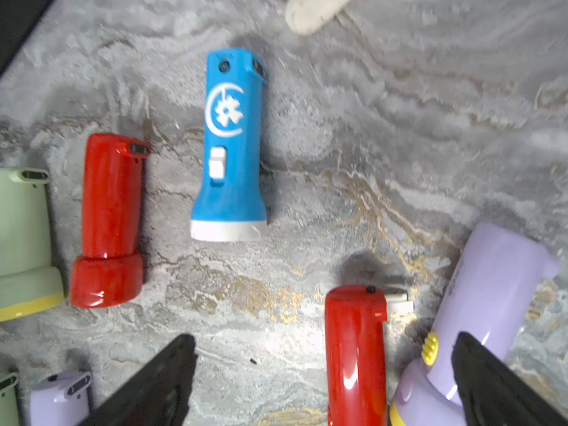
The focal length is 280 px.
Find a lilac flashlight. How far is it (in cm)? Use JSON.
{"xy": [491, 293], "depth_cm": 14.4}
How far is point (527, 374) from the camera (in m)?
0.170
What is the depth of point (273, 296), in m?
0.209
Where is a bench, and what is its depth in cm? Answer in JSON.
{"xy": [542, 142], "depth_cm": 16.4}
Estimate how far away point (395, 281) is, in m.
0.187
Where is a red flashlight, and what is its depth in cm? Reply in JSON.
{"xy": [356, 357], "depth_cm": 16.3}
